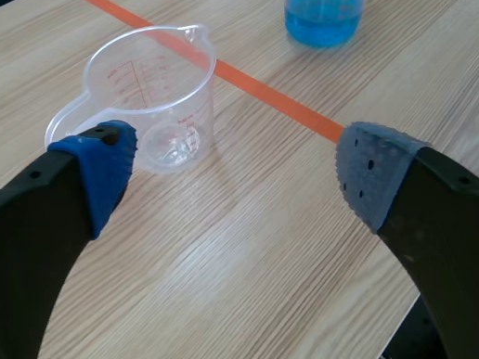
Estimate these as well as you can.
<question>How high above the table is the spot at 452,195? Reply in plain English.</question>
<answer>It's 17.0 cm up.</answer>
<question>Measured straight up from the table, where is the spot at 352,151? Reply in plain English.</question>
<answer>It's 14.7 cm up.</answer>
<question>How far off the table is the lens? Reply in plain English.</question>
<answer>It's 24.1 cm up.</answer>
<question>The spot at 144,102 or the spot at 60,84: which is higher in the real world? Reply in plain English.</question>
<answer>It's the spot at 144,102.</answer>
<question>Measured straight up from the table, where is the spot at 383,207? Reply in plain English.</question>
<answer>Its height is 14.8 cm.</answer>
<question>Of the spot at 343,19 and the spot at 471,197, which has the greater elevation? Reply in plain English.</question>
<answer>It's the spot at 471,197.</answer>
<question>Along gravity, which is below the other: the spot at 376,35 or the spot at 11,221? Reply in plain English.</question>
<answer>The spot at 376,35 is lower.</answer>
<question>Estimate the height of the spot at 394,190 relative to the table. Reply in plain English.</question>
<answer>It's 15.5 cm up.</answer>
